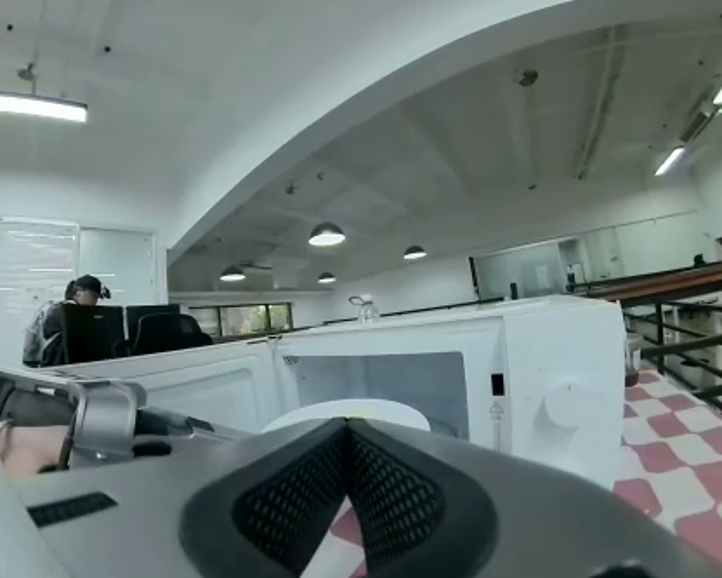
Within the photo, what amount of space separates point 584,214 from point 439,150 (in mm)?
3140

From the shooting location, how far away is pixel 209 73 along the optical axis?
81.00 inches

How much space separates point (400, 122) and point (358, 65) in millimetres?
2153

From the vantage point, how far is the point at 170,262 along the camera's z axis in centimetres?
320.2

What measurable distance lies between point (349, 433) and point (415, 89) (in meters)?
1.567

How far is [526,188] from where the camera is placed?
15.168ft

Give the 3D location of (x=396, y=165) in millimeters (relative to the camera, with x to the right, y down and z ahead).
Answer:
(581, -1997, 4013)

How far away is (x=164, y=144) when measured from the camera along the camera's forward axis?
276.3 cm

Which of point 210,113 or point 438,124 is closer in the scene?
point 210,113

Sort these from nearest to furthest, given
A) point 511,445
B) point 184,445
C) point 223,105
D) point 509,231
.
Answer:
point 184,445 → point 511,445 → point 223,105 → point 509,231

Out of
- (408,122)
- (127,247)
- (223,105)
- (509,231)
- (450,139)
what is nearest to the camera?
(223,105)

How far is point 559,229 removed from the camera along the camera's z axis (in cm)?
431.0

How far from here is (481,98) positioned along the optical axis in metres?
2.676

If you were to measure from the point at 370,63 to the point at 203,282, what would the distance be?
510.8 centimetres

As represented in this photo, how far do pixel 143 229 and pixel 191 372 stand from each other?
342.7 centimetres

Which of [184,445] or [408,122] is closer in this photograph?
[184,445]

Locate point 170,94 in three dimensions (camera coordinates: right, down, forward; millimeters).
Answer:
(-2091, -2187, 2129)

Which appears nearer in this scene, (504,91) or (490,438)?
(490,438)

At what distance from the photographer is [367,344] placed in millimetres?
313

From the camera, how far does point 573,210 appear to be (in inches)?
164.24

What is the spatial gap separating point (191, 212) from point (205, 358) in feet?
9.263

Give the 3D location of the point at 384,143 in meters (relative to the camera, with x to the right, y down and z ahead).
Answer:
(0.338, -2.064, 3.438)

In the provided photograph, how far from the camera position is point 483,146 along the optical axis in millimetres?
3619
